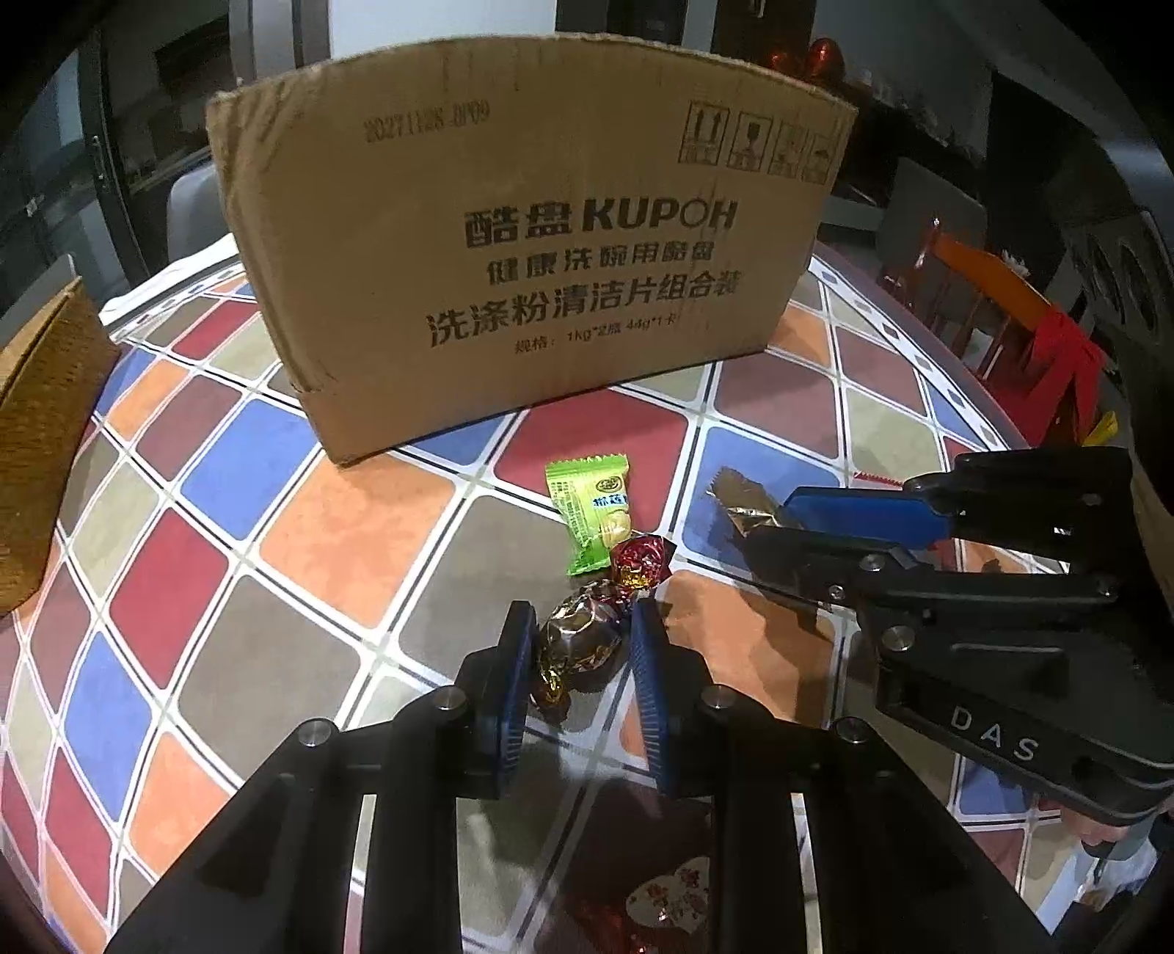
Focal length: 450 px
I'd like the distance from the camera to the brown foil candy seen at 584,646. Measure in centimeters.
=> 11.1 centimeters
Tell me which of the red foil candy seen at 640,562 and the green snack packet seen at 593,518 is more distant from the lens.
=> the green snack packet
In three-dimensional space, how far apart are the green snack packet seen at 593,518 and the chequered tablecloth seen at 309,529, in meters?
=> 0.110 meters
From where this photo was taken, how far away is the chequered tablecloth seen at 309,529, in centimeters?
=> 15.2 centimeters
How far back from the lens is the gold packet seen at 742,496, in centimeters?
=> 14.0 centimeters
